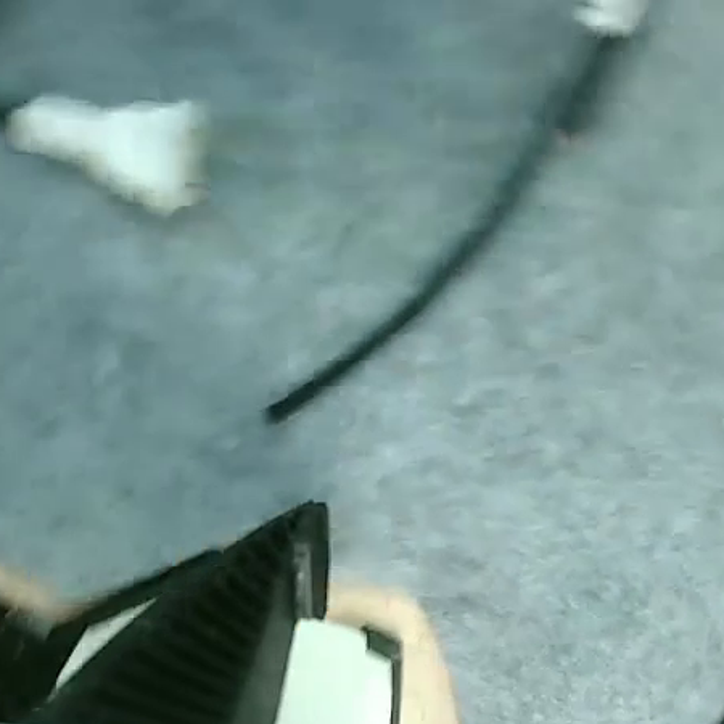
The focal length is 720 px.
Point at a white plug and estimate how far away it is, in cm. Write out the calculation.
Pixel: (142, 148)
Edges: (25, 151), (203, 159)
Apparent size = √((203 - 25)² + (159 - 151)²) = 178 px
True size ≈ 4.2 cm
Distance from the camera = focal length × true size / apparent size = 720 × 4.2 / 178 = 17.0 cm
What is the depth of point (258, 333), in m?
0.190
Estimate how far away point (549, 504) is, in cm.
20.9
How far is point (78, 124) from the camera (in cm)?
17.2
